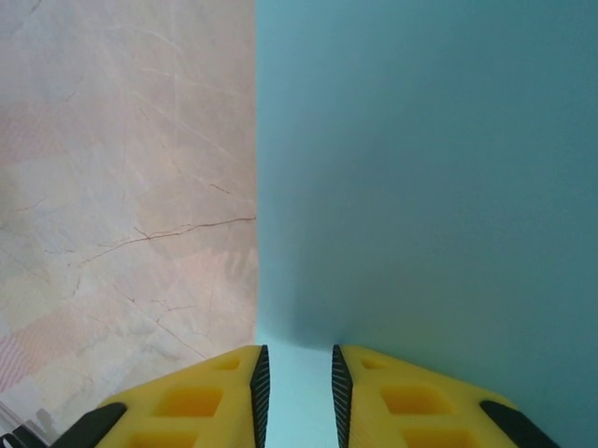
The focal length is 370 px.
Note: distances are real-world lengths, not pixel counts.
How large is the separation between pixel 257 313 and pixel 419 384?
5.3 cm

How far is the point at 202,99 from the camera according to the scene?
0.297ft

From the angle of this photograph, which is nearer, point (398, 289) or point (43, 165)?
point (398, 289)

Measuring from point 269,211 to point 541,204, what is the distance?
0.186 ft

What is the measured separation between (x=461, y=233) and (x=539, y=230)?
0.040ft

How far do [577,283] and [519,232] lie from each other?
1.2 centimetres

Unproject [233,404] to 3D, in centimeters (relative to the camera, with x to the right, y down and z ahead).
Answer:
(-1.0, 3.0, 6.2)

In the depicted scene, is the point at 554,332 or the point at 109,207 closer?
the point at 554,332

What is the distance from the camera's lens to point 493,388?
0.248ft

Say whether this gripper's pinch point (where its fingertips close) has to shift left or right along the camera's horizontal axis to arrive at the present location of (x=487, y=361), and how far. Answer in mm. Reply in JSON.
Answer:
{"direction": "right", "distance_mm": 38}

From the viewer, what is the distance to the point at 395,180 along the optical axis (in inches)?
2.80

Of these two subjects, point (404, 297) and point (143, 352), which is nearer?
point (404, 297)

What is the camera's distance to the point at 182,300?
130mm

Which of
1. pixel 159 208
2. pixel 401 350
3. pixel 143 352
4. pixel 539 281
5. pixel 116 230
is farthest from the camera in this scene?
pixel 143 352

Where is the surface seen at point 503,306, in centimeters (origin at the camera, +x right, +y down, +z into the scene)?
(3.9, 1.5, 6.9)

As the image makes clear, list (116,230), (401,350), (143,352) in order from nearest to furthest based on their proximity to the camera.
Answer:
(401,350)
(116,230)
(143,352)

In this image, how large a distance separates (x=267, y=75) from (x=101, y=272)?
0.406 ft

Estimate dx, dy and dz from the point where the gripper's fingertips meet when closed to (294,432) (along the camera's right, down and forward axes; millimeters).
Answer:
(-1, 34, 28)

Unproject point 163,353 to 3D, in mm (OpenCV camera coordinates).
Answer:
(-55, 54, 153)

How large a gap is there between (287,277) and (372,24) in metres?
0.061

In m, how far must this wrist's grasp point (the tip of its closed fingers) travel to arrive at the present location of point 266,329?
0.020

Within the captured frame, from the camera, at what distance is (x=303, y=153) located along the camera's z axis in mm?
80

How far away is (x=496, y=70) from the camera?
0.056 m

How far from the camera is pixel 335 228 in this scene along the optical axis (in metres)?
0.083

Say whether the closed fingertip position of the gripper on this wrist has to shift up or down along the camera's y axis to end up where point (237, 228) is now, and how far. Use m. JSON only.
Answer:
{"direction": "up", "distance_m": 0.034}

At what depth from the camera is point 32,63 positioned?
0.128 m

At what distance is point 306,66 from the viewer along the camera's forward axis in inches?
2.86
